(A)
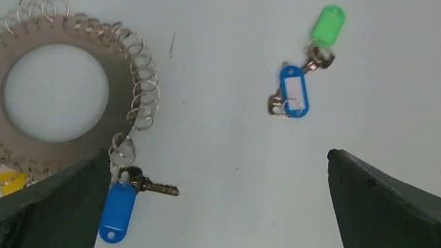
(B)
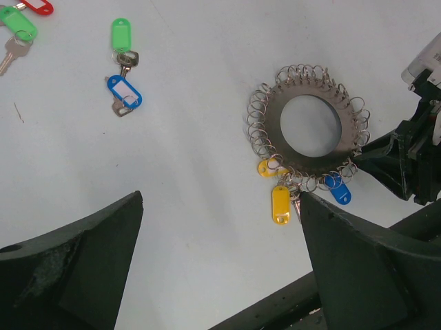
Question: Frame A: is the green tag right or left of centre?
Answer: Right

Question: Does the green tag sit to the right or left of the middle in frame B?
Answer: Left

